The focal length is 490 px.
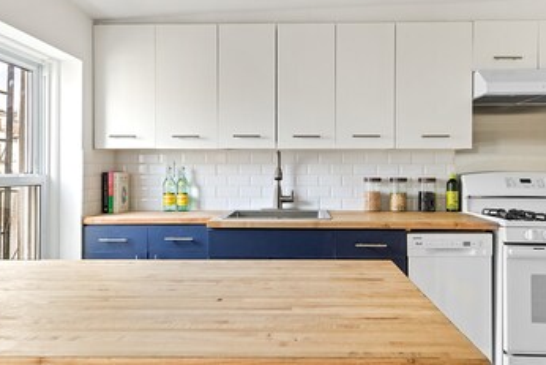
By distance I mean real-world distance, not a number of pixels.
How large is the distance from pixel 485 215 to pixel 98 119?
98.2 inches

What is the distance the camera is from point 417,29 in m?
3.05

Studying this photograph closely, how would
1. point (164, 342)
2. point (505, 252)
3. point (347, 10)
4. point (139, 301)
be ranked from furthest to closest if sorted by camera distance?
1. point (347, 10)
2. point (505, 252)
3. point (139, 301)
4. point (164, 342)

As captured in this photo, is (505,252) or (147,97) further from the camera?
(147,97)

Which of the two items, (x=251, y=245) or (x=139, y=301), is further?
(x=251, y=245)

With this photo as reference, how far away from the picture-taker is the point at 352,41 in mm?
3086

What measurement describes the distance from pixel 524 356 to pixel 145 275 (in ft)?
7.10

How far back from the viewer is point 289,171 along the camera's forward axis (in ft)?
11.2

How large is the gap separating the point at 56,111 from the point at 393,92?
83.0 inches

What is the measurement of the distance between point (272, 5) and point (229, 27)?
0.30 metres

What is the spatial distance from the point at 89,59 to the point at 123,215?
40.4 inches

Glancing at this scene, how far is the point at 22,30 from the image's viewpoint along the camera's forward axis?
239cm

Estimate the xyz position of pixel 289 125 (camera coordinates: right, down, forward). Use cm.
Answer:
(11, -36, 312)

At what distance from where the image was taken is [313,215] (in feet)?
10.6

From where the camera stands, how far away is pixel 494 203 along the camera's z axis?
10.5ft

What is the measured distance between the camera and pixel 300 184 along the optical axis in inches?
134

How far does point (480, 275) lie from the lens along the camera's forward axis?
8.95ft

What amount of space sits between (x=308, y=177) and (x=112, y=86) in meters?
1.43

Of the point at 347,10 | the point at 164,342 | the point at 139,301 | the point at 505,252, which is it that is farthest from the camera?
the point at 347,10

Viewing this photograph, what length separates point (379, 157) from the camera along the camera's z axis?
338 centimetres

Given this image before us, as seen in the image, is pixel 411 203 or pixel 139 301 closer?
pixel 139 301

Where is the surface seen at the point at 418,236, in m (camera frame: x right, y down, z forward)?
(0.82, 0.30, 2.76)

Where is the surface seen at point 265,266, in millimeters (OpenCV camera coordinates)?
(-21, 249, 1478)
